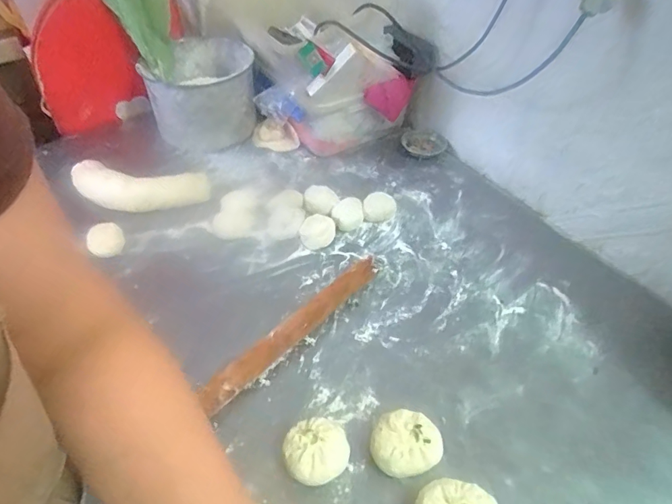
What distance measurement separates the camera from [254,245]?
2.354 feet

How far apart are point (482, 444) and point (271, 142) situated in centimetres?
66.4

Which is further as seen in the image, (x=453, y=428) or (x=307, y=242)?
(x=307, y=242)

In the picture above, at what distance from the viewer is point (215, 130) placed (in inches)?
34.76

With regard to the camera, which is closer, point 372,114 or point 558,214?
point 558,214

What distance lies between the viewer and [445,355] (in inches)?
22.58

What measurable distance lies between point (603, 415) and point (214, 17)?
95.0cm

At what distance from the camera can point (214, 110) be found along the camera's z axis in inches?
33.10

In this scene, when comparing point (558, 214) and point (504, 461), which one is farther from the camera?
point (558, 214)

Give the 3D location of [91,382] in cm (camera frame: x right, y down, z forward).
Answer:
(-13.1, 7.0, 23.5)

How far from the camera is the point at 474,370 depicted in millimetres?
558

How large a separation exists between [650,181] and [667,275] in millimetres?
122

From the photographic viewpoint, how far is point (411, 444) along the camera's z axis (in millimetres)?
450

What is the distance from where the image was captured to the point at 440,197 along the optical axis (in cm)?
78.2

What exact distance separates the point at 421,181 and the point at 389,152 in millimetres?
94

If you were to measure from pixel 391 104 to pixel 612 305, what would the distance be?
47.7 centimetres

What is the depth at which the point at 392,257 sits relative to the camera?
685 mm

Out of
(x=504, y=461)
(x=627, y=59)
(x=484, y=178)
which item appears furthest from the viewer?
(x=484, y=178)

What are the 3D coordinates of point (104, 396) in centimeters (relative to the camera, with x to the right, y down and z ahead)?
(-12.5, 7.8, 23.7)

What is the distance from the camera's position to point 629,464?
1.576ft

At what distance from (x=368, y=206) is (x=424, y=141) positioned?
23.3 centimetres

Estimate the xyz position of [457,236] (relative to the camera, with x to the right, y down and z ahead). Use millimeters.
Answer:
(190, -24, 715)

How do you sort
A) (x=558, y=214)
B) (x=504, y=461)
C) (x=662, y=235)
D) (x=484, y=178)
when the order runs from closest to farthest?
(x=504, y=461)
(x=662, y=235)
(x=558, y=214)
(x=484, y=178)
